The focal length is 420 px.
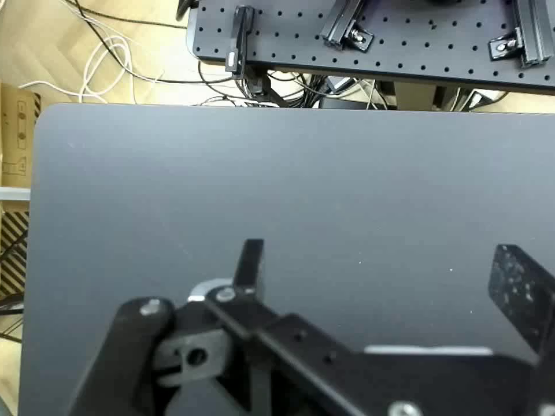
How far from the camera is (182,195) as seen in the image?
2.194 feet

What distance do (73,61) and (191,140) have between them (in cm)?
152.7

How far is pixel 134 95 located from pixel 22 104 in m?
0.473

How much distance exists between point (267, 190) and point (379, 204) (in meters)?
0.164

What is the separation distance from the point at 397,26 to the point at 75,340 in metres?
0.700

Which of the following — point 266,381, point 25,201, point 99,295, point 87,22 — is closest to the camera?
point 266,381

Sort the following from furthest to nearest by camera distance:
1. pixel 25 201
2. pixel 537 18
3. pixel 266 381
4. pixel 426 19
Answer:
pixel 25 201
pixel 426 19
pixel 537 18
pixel 266 381

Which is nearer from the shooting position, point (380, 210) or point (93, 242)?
point (380, 210)

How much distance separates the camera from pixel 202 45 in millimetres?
662

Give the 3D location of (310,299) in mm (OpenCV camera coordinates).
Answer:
(49, 133, 611)

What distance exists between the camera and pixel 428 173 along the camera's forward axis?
562 mm

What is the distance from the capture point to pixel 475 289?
545 mm

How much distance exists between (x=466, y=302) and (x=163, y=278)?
1.476 feet

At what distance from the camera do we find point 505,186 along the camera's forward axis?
53.4cm

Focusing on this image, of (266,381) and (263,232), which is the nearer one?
(266,381)

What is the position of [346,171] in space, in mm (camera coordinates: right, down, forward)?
(98, -52, 594)

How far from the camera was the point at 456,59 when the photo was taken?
0.549m

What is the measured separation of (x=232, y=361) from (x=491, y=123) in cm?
53.4

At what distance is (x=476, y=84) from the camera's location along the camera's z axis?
1.813 ft

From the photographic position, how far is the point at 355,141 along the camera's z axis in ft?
1.936

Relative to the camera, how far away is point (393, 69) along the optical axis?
1.881 feet

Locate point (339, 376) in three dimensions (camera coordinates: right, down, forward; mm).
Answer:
(12, 32, 79)

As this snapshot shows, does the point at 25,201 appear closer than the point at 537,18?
No
